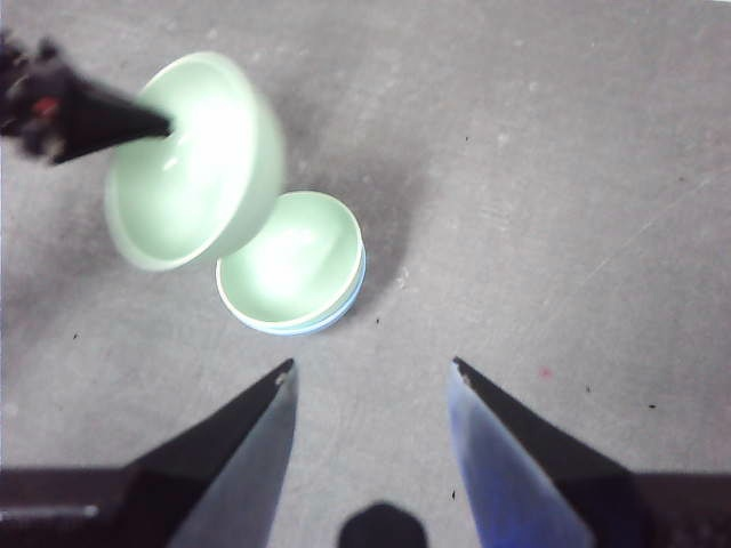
What is the forward (approach-axis) distance from the jaw tips to the green bowl located at <191, 194>?
[A] 48.0cm
[B] 16.7cm
[C] 28.3cm
[D] 81.2cm
-> [C]
What direction, left or right, puts the gripper in line with the green bowl located at <191, 194>?
[A] right
[B] left
-> [B]
